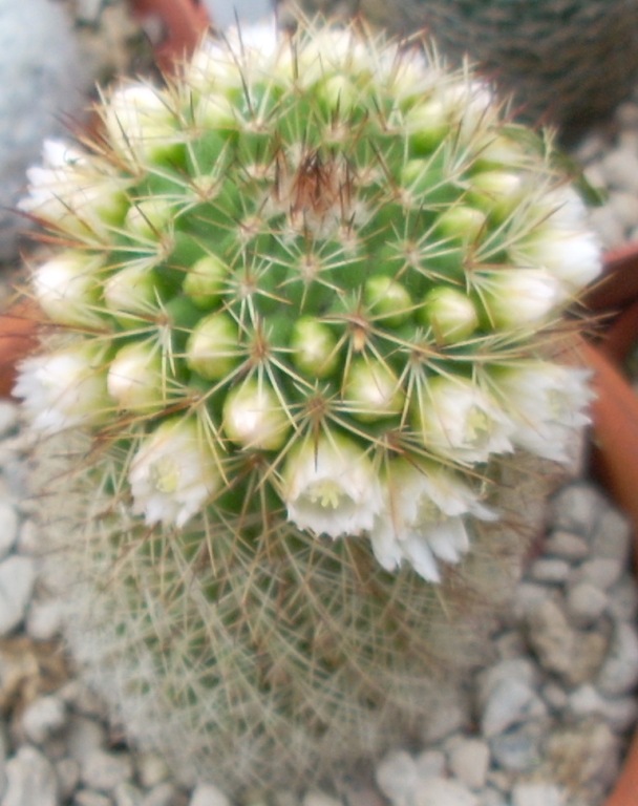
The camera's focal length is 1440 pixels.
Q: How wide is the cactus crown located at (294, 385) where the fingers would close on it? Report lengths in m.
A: About 0.064 metres
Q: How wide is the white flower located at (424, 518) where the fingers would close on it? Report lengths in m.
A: About 0.013 metres
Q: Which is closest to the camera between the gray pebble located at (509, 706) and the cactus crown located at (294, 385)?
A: The cactus crown
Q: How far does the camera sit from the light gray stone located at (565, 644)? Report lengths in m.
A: About 0.224 metres
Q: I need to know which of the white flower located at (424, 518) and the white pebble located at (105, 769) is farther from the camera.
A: The white pebble
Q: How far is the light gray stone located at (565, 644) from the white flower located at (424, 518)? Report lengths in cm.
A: About 7.2 centimetres
